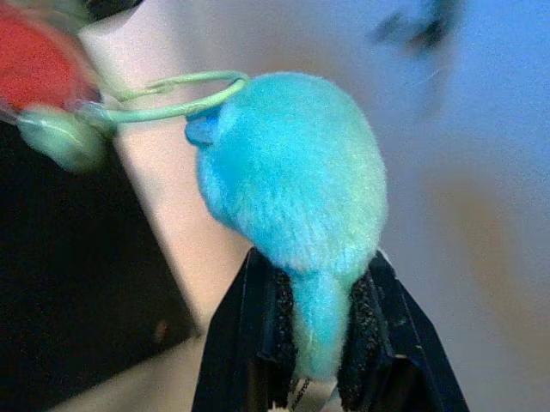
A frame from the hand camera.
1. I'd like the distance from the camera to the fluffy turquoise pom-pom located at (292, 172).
7.7cm
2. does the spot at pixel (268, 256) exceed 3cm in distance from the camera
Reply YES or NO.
YES
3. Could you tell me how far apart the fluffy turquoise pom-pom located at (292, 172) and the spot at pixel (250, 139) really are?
1.4cm
